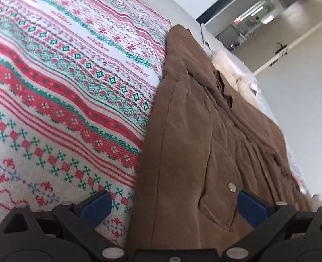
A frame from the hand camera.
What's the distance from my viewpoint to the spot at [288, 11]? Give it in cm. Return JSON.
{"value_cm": 225.9}
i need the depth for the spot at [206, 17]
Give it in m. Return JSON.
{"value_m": 2.049}
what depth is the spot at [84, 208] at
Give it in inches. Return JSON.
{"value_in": 4.0}
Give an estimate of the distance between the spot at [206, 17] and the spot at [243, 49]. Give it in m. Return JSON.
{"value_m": 0.904}
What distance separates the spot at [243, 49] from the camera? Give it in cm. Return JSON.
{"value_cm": 266.7}
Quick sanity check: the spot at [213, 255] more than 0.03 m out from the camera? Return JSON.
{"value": true}
